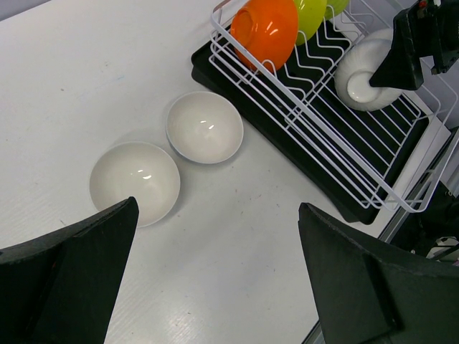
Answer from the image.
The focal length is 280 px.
<question>Camera distance of the white bowl near (204, 129)? Round it.</question>
<answer>Somewhere near 0.46 m.</answer>
<question>By how much, and which way, is the dish rack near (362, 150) off to the side of the gripper? Round it.</question>
<answer>My estimate is 0.24 m to the right.</answer>
<question>To grab the white bowl near (204, 129), do I steer left or right?</question>
<answer>Going by the photo, left.</answer>
<question>Compute the lateral displacement of the orange bowl near (265, 24) from the center of the fingertips. Round it.</question>
<answer>Around 0.05 m to the right.</answer>
